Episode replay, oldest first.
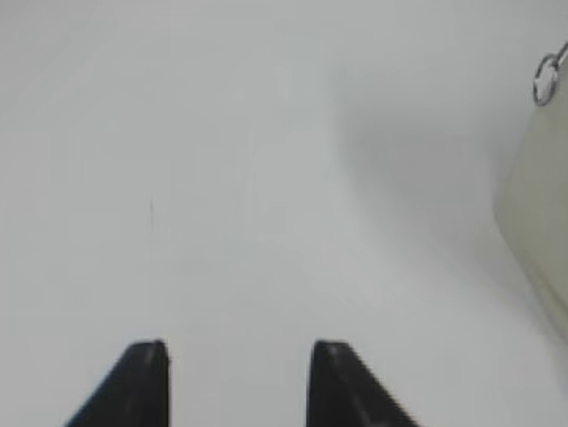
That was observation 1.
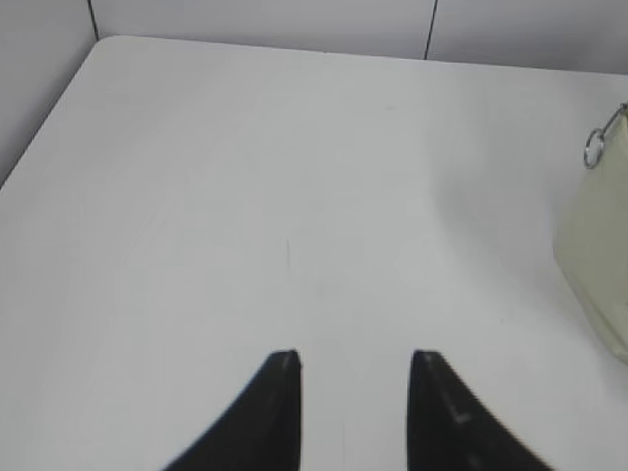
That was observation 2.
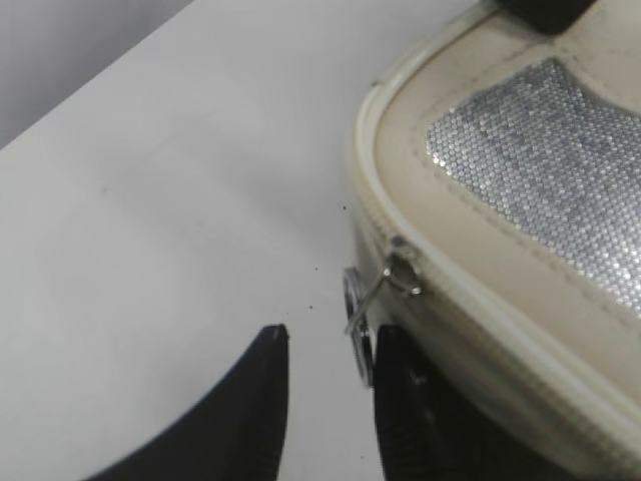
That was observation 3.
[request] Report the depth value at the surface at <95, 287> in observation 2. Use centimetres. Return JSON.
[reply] {"estimate_cm": 39}
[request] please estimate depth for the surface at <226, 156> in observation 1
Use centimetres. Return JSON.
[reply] {"estimate_cm": 46}
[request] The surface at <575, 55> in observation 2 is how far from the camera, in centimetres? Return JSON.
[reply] {"estimate_cm": 63}
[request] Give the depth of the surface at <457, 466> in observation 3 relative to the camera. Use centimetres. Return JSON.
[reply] {"estimate_cm": 7}
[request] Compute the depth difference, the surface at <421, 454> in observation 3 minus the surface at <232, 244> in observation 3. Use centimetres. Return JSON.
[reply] {"estimate_cm": -16}
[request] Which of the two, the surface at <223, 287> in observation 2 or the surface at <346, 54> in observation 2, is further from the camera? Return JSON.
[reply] {"estimate": "surface at <346, 54> in observation 2"}
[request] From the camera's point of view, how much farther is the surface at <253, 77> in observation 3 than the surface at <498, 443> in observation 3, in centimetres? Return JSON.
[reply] {"estimate_cm": 21}
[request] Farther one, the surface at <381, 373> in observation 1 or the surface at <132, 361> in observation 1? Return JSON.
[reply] {"estimate": "surface at <381, 373> in observation 1"}
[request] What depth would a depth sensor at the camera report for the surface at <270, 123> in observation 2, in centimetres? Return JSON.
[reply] {"estimate_cm": 53}
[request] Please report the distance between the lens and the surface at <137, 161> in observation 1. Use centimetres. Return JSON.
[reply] {"estimate_cm": 44}
